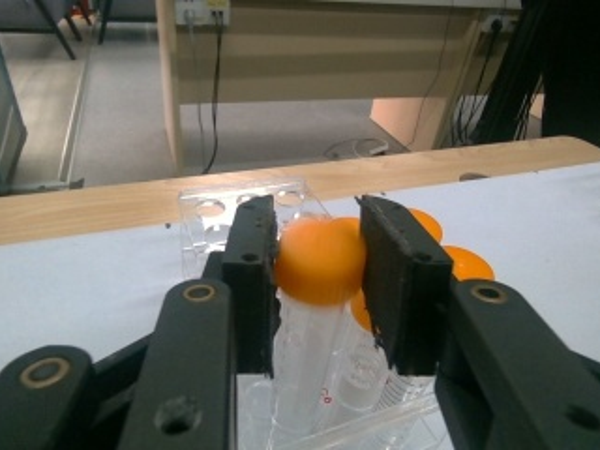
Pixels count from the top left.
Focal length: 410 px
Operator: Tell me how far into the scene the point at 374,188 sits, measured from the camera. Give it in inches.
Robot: About 17.1 inches from the camera.
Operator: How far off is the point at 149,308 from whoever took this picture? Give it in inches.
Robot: Looks like 9.9 inches.
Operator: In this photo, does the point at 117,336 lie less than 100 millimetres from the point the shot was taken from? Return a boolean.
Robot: False
